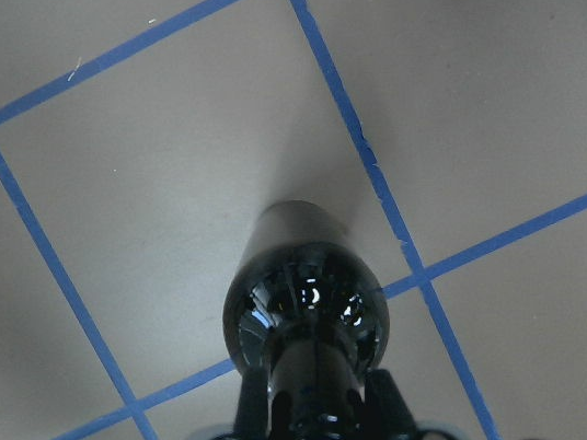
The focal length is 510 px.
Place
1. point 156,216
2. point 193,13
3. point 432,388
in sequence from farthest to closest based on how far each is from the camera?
1. point 432,388
2. point 156,216
3. point 193,13

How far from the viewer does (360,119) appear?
0.36 m

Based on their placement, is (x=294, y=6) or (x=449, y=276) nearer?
(x=294, y=6)

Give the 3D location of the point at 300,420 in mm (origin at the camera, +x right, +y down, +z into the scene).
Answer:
(2, 52, 133)

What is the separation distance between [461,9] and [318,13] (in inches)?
3.86

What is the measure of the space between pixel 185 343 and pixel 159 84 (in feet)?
0.63

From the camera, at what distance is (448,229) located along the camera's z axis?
371 millimetres

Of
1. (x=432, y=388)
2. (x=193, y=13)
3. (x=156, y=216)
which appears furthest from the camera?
(x=432, y=388)

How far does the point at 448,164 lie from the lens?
36.3cm

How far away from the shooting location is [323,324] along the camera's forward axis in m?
0.19

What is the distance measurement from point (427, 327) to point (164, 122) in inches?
9.65

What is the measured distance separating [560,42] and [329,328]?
286mm

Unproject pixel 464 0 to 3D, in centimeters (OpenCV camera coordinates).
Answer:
(11.7, -15.0, 34.4)

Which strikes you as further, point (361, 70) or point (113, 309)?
point (113, 309)

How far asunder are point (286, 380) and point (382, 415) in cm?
3.7

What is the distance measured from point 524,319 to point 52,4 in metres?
0.41

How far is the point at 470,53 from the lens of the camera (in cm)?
35.0

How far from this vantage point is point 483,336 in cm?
38.5

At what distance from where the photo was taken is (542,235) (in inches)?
14.68

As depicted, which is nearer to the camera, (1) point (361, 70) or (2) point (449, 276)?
(1) point (361, 70)

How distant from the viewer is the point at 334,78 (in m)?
0.35

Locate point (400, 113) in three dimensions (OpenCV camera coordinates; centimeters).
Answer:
(7.5, -7.5, 35.7)

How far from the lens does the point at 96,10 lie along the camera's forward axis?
1.121ft
